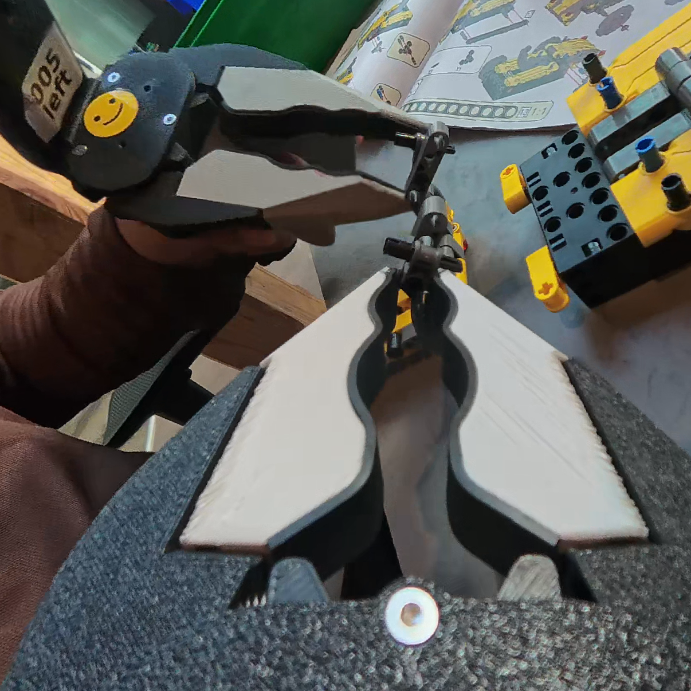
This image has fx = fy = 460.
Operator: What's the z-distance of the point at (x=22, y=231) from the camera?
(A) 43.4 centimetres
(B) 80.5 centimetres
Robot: B
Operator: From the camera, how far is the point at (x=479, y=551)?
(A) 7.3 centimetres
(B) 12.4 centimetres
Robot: A
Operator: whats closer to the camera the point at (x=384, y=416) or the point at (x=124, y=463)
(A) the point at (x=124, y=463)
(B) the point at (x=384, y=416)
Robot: B
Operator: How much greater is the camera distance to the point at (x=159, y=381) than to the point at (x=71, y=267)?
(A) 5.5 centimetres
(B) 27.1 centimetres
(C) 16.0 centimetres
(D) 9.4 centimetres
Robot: C
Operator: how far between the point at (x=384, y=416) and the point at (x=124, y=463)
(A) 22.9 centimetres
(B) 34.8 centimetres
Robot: A
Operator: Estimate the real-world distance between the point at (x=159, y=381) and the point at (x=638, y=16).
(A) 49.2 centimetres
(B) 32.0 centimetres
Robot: A
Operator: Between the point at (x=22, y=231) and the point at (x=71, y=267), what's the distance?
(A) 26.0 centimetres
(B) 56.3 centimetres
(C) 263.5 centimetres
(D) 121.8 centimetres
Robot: B
